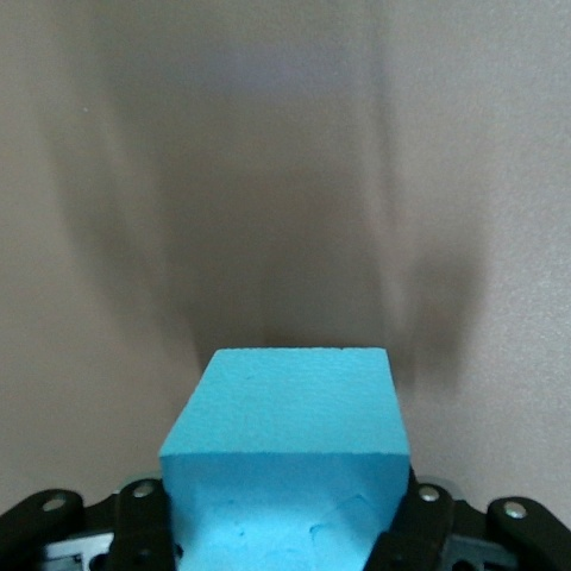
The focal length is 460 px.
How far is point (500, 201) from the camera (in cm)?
13.6
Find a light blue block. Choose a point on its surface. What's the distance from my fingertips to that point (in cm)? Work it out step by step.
Where the fingertips would meet: at (298, 464), depth ≈ 16.4 cm
Light blue block: at (284, 460), depth ≈ 10.4 cm
Ahead = object depth - fingertip depth = 10.4 - 16.4 = -6.0 cm
Right of the fingertips ≈ 0.1 cm
Down from the fingertips ≈ -2.4 cm
Distance = √(ahead² + right² + down²) = √((-6.0)² + 0.1² + (-2.4)²) = 6.5 cm
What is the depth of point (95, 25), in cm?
14.5
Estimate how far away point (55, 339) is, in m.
0.188
